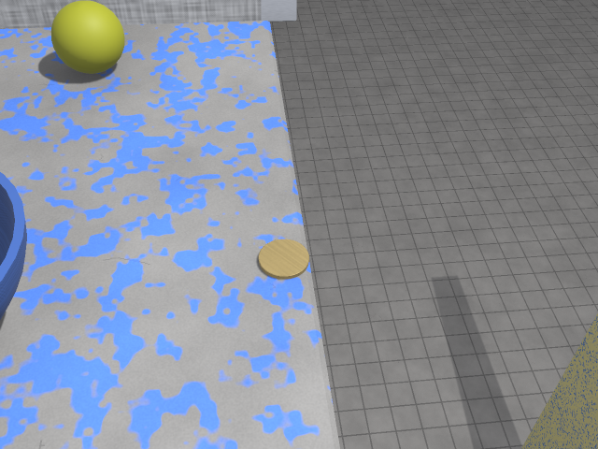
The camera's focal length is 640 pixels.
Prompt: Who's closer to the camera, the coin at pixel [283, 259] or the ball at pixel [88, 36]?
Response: The coin.

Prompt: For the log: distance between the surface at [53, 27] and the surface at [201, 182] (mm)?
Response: 117 mm.

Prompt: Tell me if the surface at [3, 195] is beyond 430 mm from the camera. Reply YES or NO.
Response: NO.

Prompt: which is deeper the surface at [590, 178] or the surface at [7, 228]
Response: The surface at [590, 178].

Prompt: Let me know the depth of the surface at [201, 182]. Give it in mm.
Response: 272 mm.

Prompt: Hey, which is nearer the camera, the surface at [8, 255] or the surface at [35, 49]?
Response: The surface at [8, 255].

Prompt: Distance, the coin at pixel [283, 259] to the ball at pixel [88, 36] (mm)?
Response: 156 mm.

